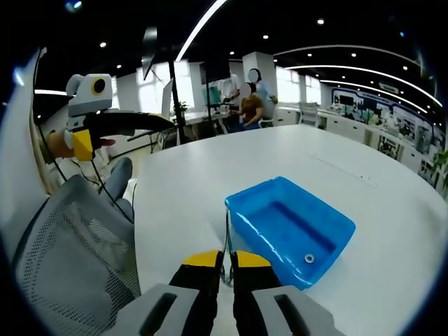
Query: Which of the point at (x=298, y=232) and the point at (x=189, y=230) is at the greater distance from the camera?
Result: The point at (x=189, y=230) is more distant.
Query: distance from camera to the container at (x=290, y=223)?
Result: About 222 millimetres.
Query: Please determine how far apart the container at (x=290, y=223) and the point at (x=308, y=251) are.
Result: Around 60 millimetres.
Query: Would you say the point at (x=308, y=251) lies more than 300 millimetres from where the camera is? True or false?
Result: false
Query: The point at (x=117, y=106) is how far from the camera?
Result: About 2864 millimetres from the camera.
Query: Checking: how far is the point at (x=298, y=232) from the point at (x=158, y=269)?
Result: They're about 219 millimetres apart.
